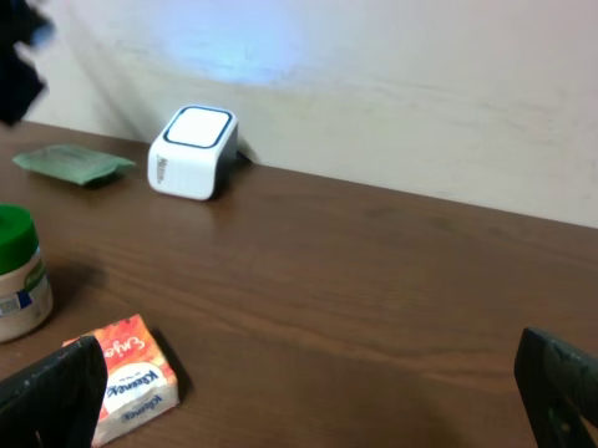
Which one is deeper in the image, the point at <34, 244> or the point at <327, 87>?
(A) the point at <327, 87>
(B) the point at <34, 244>

(A) the point at <327, 87>

Which one is closer up, the point at <547, 273> or the point at <151, 54>?
(A) the point at <547, 273>
(B) the point at <151, 54>

(A) the point at <547, 273>

How far does the point at <26, 261> lie from the point of view of this shot?
(A) 55.2 centimeters
(B) 27.6 centimeters

(B) 27.6 centimeters

